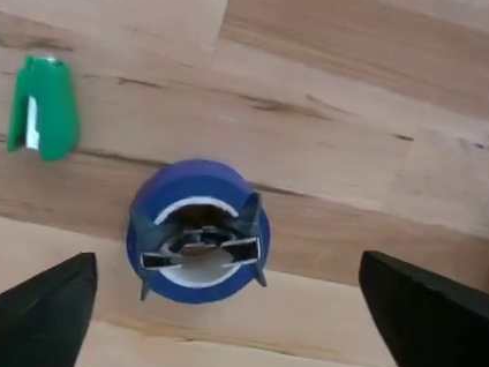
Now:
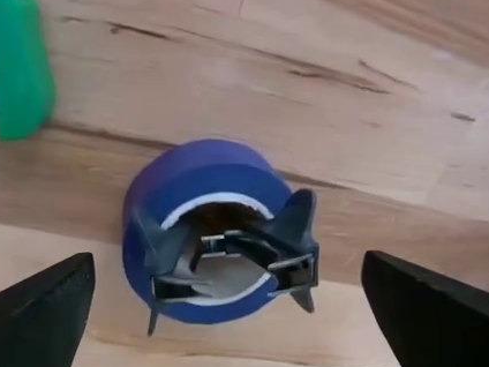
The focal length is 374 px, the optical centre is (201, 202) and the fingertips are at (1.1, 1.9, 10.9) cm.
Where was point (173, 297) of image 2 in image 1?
[155, 265]
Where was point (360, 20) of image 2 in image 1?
[304, 66]
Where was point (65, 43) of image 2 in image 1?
[86, 92]
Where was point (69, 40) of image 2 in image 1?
[89, 90]
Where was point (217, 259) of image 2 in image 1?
[198, 248]
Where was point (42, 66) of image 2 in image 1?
[71, 110]
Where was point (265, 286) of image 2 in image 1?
[236, 269]
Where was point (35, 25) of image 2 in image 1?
[67, 84]
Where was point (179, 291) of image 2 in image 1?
[159, 261]
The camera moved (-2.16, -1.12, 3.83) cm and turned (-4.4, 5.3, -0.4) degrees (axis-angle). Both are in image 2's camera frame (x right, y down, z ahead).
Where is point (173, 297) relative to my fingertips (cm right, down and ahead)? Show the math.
Same point in image 1: (155, 265)
Lens distortion: small
With the camera's turn undone = (155, 265) rotated by (4.4, -5.3, 0.4) degrees = (120, 236)
Disparity in y = 236 - 297 = -61 px
Pixels from centre = 236 - 202 = 34 px
Depth = (focal length * move down - pixels from centre * move ahead) / disparity = (374 * (-1.12) - 34 * 3.83) / (-61) = (-418.88 - 130.22) / (-61) = -549.1 / (-61) = 9.0 cm
Right of the camera = (x - centre x) * depth / focal length = (173 - 201) * 9.0 / 374 = -0.7 cm
Down from the camera = (y - centre y) * depth / focal length = (297 - 202) * 9.0 / 374 = 2.3 cm
From the fingertips = (right, down, depth) - fingertips = (-0.7, 2.3, 9.0) - (1.1, 1.9, 10.9) = (-1.8, 0.4, -1.9) cm
Between the fingers? yes
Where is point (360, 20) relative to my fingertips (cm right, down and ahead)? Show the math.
Same point in image 1: (304, 66)
Lens distortion: small
With the camera's turn undone = (304, 66) rotated by (4.4, -5.3, 0.4) degrees = (271, 36)
Disparity in x = 271 - 360 = -89 px
Pixels from centre = 271 - 201 = 70 px
Depth = (focal length * move right - pixels from centre * move ahead) / disparity = (374 * (-2.16) - 70 * 3.83) / (-89) = (-807.84 - 268.1) / (-89) = -1075.94 / (-89) = 12.1 cm
Right of the camera = (x - centre x) * depth / focal length = (360 - 201) * 12.1 / 374 = 5.1 cm
Down from the camera = (y - centre y) * depth / focal length = (20 - 202) * 12.1 / 374 = -5.9 cm
From the fingertips = (right, down, depth) - fingertips = (5.1, -5.9, 12.1) - (1.1, 1.9, 10.9) = (4.0, -7.8, 1.2) cm
Between the fingers? no
